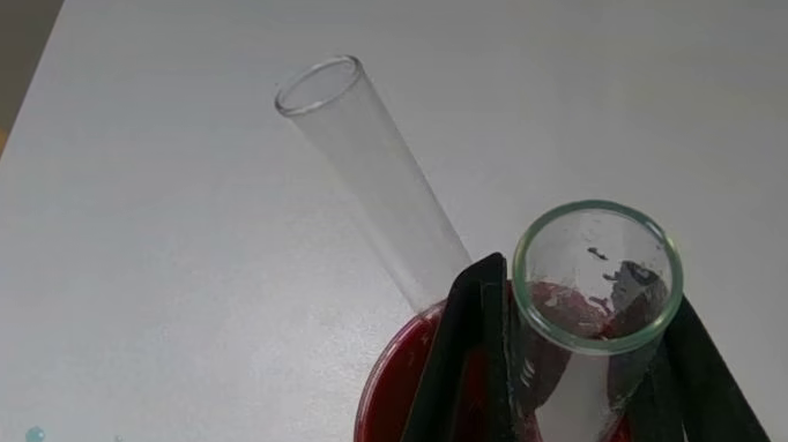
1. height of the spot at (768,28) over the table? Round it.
about 0 cm
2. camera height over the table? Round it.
about 28 cm
